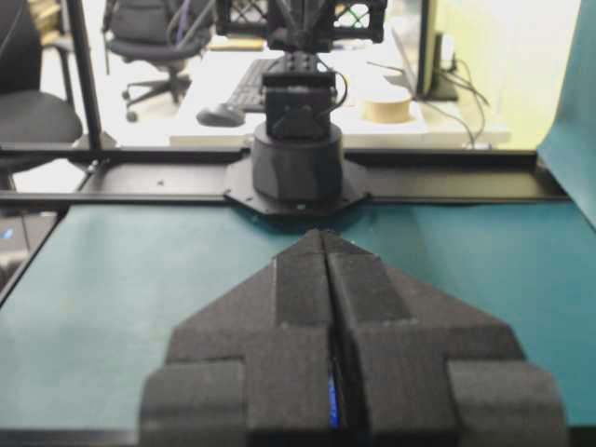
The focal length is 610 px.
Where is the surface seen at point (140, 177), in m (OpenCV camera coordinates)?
(-0.208, -0.074, 0.815)

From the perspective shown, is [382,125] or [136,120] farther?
[136,120]

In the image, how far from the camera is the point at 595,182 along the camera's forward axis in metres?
0.69

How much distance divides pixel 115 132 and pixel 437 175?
7.499 ft

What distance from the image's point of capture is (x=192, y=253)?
2.120 feet

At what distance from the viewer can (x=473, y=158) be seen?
84.0cm

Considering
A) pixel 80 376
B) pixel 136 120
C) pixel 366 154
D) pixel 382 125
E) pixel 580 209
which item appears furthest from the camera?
pixel 136 120

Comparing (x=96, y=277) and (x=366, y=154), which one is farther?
(x=366, y=154)

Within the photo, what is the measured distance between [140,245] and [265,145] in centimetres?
17.6

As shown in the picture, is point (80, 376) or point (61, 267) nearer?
point (80, 376)

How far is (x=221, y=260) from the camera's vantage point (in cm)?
63.5

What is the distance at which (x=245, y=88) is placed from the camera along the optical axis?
117.8 cm

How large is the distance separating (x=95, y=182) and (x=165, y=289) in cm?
27.6

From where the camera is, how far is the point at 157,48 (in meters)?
2.88

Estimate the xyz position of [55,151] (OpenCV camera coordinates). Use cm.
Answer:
(-34.3, -11.6, 86.9)

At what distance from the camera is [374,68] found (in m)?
1.32

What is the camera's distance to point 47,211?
747mm

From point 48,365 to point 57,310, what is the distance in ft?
0.25

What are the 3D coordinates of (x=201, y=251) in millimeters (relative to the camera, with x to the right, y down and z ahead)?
(-100, 21, 650)

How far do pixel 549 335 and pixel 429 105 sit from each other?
65.9 centimetres

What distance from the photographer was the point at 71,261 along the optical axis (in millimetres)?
635

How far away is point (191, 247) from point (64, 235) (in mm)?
148

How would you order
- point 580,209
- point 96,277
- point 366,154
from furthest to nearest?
point 366,154
point 580,209
point 96,277
